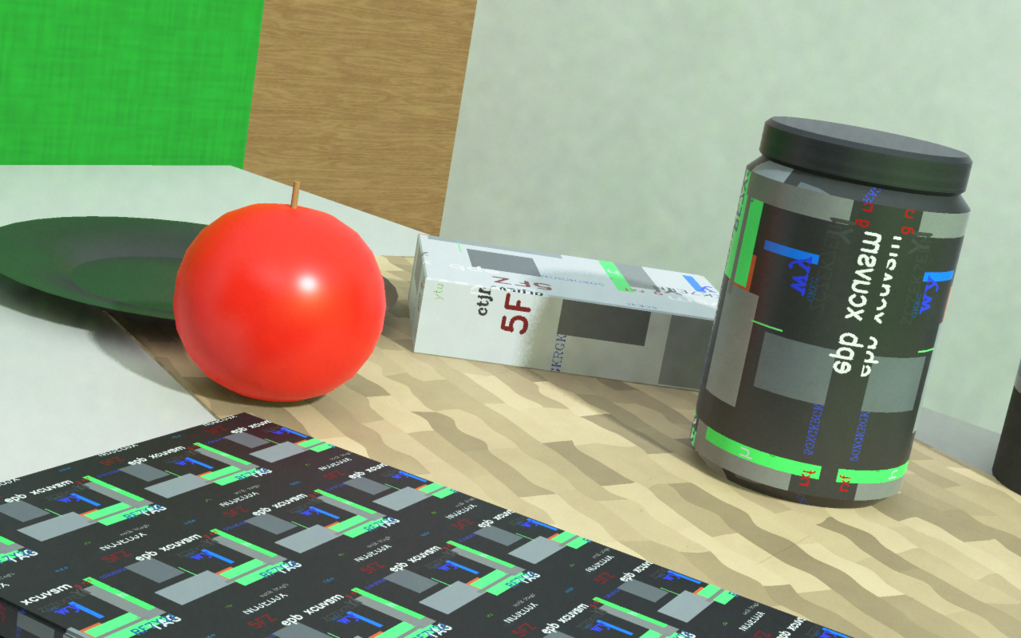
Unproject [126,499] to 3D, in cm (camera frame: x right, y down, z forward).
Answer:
(-11.4, 5.4, 44.7)

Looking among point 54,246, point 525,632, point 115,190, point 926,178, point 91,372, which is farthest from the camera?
point 115,190

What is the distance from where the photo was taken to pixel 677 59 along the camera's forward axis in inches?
44.98

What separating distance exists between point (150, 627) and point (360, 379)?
0.881 ft

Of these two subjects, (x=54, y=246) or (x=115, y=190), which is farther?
(x=115, y=190)

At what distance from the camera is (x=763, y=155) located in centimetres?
57.9

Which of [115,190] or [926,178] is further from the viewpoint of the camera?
[115,190]

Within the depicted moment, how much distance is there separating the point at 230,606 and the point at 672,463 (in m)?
0.248

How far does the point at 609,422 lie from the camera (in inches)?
25.06

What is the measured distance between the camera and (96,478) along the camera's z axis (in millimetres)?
458

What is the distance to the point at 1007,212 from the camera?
0.985 meters

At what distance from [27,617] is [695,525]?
0.810 feet

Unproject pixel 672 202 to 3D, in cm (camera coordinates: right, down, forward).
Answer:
(12.4, -8.9, 115.6)

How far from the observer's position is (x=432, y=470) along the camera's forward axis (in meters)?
0.542

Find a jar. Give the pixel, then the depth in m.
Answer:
(830,312), 0.553 m

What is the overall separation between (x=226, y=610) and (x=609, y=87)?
33.52 inches

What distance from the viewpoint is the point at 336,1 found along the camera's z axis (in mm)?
3972

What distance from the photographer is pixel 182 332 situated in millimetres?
569
